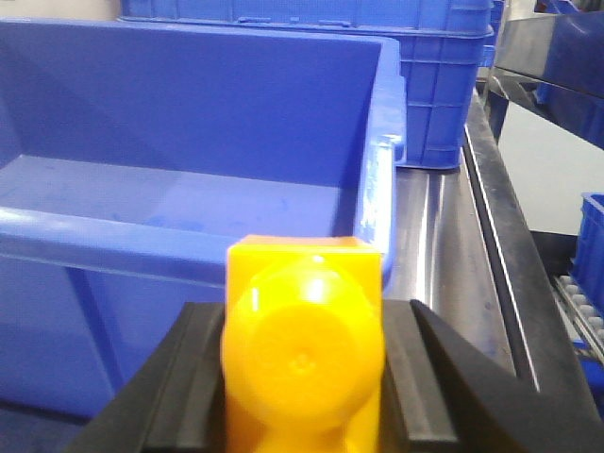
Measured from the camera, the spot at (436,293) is 39.6 centimeters away.
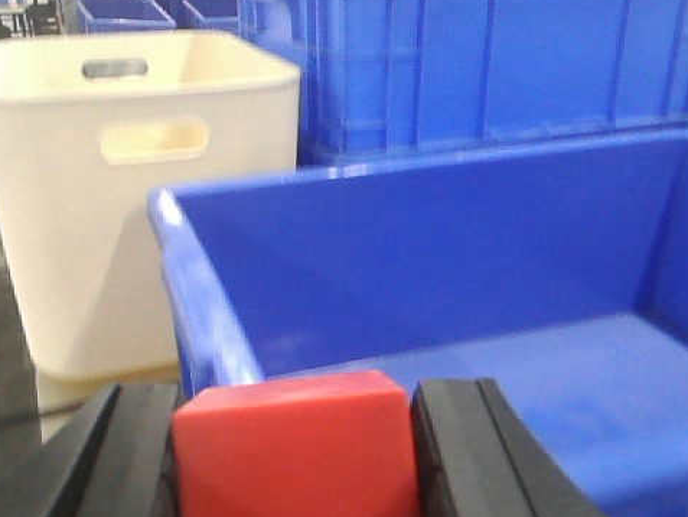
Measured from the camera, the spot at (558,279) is 63.0 centimeters away.
